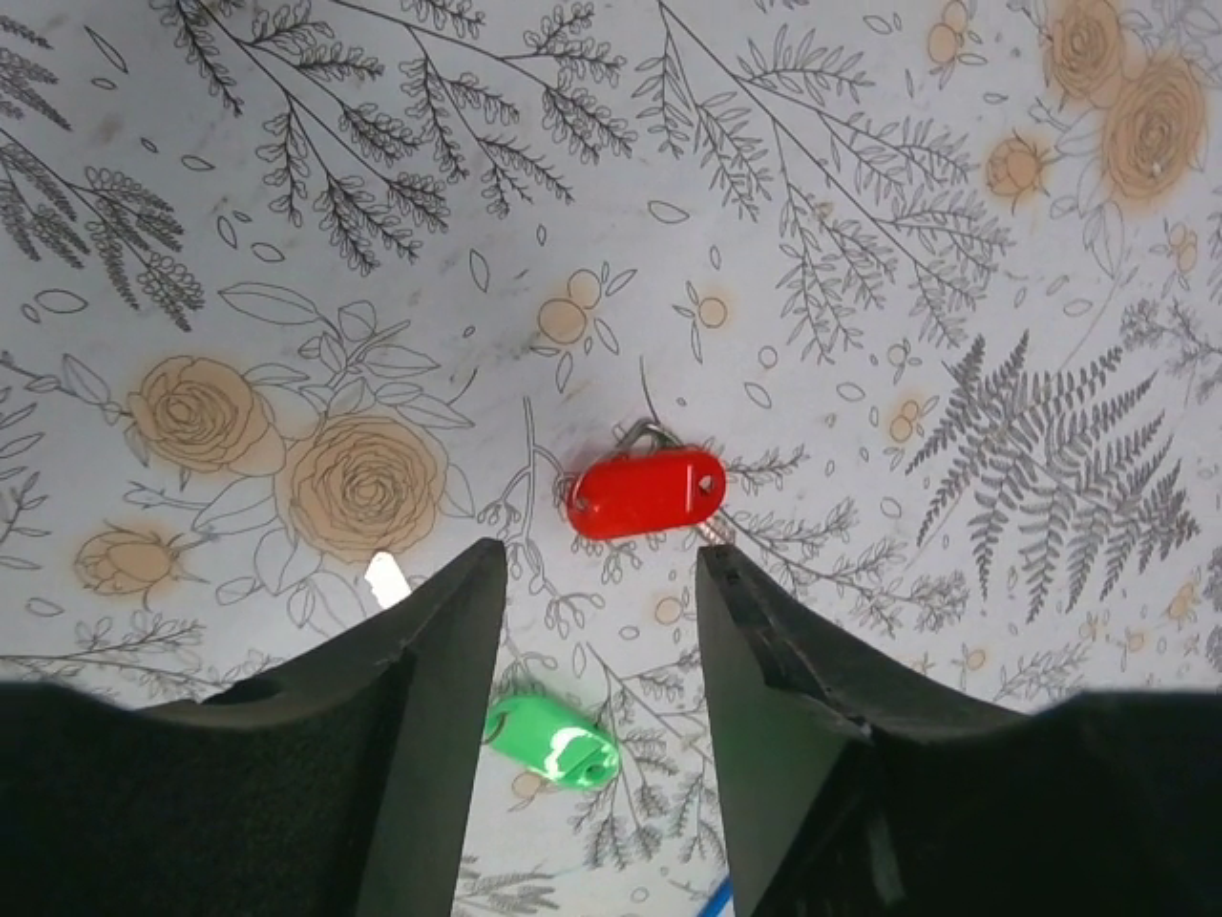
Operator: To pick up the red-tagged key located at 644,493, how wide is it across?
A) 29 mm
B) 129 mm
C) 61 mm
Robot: A) 29 mm
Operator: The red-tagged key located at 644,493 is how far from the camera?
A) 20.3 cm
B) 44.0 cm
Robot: A) 20.3 cm
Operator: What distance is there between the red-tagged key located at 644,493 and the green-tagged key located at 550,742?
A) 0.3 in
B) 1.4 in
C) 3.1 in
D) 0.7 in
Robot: C) 3.1 in
